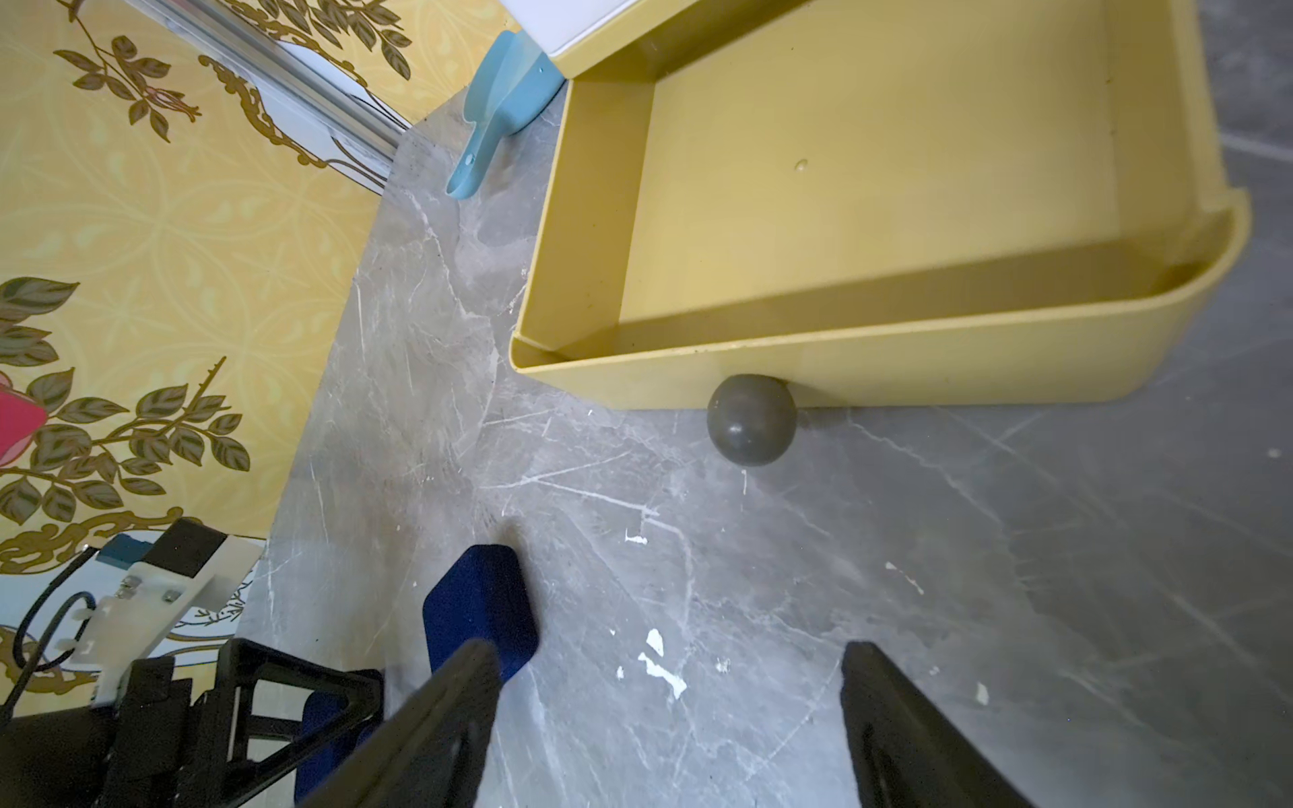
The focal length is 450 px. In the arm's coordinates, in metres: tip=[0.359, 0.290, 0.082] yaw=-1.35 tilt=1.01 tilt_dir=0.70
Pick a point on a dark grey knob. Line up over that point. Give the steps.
Dark grey knob: at (751, 419)
Spot straight below the gripper: (795, 645)
Error right in the image ≈ 0.009 m, ignoring height (the point only appears left of the landing spot because of the viewpoint)
Error up in the image ≈ 0.059 m
Image right, in the arm's axes = (cos(yaw), sin(yaw)) = (cos(-1.35), sin(-1.35)) = (0.219, -0.976)
Image up, in the arm's axes = (-sin(yaw), cos(yaw)) = (0.976, 0.219)
Move = error right * image right + error up * image up = 0.009 * (0.219, -0.976) + 0.059 * (0.976, 0.219) = (0.060, 0.004) m
Goal = tip + move = (0.359, 0.290) + (0.060, 0.004) = (0.419, 0.294) m
Distance to move = sqrt(0.060^2 + 0.004^2) = 0.060 m
Lined up before moving (within 0.02 m)? 0.060 >= 0.02, so no
